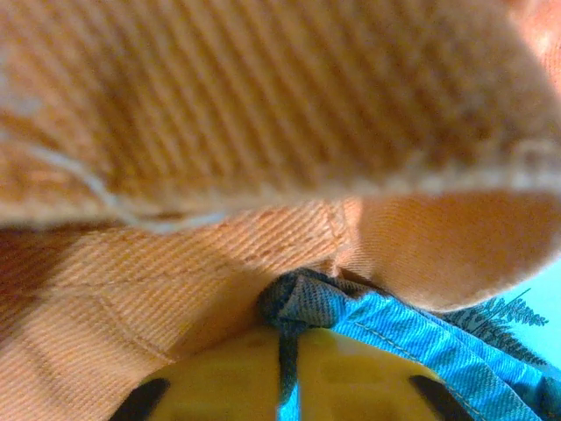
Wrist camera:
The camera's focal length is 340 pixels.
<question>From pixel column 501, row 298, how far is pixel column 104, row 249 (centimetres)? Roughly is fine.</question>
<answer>17</answer>
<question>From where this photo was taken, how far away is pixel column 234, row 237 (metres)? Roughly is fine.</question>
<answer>0.07</answer>
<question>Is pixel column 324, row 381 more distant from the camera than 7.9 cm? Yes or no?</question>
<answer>No.</answer>
